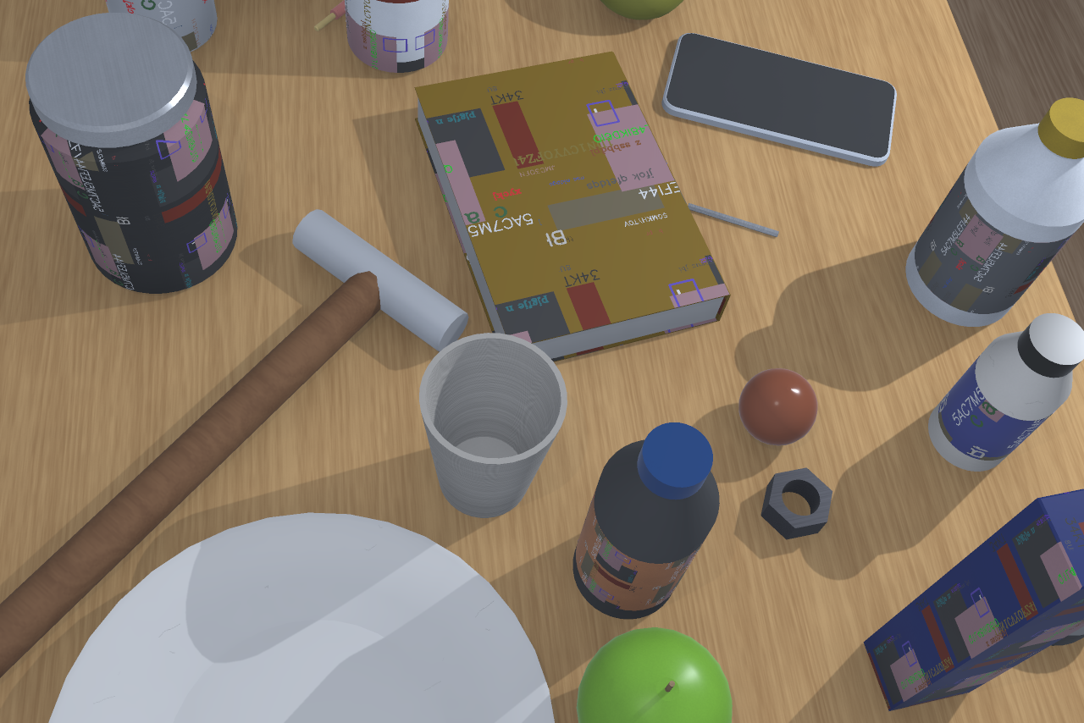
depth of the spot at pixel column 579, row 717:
53 cm
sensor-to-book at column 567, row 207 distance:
68 cm
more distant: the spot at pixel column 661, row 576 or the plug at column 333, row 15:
The plug at column 333, row 15
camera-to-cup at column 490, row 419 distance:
61 cm
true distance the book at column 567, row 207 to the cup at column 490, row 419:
14 cm
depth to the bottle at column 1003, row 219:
62 cm
